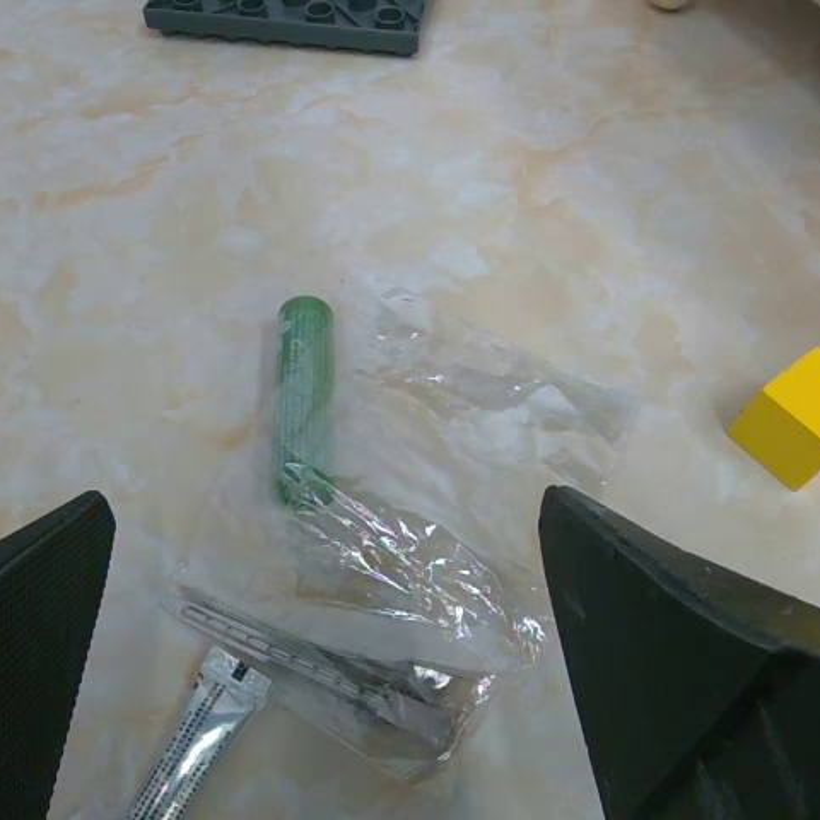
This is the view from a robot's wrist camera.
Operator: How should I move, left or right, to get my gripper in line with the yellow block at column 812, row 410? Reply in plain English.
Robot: To grasp the yellow block at column 812, row 410, the jaws have to slide right.
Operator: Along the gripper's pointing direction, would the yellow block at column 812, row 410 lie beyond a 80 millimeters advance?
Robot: no
